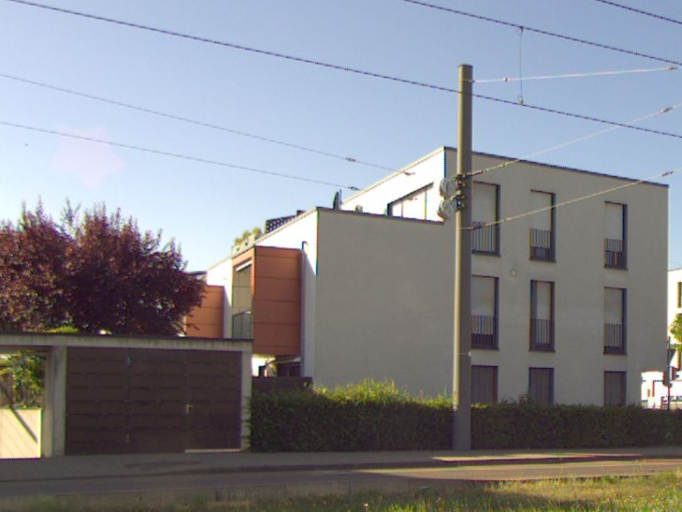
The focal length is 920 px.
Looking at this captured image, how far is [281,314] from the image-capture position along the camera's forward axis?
2811 centimetres

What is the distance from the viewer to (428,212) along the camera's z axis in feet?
99.4

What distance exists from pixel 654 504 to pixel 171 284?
21190 millimetres

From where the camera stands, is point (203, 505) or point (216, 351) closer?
point (203, 505)

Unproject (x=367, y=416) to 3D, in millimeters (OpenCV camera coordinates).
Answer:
(679, 3886, 23279)

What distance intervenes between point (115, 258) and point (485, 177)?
11692 mm

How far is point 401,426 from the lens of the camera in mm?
23740

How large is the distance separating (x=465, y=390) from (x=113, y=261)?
36.2 ft

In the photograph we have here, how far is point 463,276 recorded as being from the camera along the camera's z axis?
80.4 ft

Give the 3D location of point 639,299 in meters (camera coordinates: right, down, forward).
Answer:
(10.80, 1.41, 32.33)

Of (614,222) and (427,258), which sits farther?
(614,222)

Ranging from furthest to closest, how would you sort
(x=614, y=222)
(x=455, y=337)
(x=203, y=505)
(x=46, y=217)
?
1. (x=614, y=222)
2. (x=46, y=217)
3. (x=455, y=337)
4. (x=203, y=505)

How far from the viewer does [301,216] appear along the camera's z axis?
2847 cm

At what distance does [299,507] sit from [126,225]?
68.5ft

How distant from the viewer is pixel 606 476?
14.4 meters

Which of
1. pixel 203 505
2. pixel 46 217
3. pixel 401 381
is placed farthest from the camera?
pixel 46 217

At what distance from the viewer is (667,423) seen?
27734 mm

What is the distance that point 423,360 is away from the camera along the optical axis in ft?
93.5

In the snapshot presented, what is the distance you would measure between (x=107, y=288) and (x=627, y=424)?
15.7 meters

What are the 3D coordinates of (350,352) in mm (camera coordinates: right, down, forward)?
(319, 2744, 27538)

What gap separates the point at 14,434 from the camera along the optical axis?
27.1m

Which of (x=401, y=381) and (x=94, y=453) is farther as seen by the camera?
(x=401, y=381)

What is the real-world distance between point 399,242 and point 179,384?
9232 millimetres
